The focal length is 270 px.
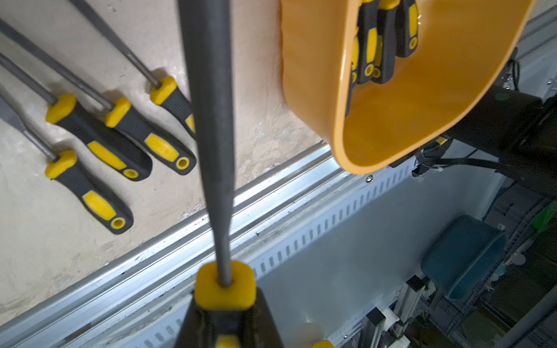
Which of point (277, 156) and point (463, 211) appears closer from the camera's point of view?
point (277, 156)

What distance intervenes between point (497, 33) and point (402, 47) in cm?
5.4

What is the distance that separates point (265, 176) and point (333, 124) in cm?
10.2

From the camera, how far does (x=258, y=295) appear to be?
93mm

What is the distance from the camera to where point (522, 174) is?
29.1cm

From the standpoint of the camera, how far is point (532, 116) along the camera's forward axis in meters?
0.282

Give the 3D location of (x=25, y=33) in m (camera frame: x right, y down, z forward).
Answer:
(-0.105, -0.055, 0.091)

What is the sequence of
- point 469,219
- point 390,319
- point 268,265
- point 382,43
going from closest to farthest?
point 382,43, point 268,265, point 469,219, point 390,319

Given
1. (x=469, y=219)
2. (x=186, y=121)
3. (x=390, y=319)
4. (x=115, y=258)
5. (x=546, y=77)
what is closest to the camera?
(x=186, y=121)

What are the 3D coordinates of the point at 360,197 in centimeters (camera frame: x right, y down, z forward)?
(8.8, 2.3, 32.7)

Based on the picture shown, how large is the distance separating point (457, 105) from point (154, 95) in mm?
210

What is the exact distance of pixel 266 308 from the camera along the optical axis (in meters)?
0.086

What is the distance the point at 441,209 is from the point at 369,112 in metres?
0.370

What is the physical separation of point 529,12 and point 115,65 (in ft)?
0.801

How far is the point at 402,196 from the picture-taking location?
392 mm

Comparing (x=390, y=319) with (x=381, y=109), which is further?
(x=390, y=319)

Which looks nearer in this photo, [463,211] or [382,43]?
[382,43]

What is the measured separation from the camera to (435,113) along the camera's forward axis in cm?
21.5

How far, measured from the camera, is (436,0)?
0.712 ft

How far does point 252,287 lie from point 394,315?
2.361ft

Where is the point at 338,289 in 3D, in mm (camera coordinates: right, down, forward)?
(85, 162, 449)

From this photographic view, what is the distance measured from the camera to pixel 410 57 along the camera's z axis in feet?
0.773

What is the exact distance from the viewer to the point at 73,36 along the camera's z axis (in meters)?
0.102
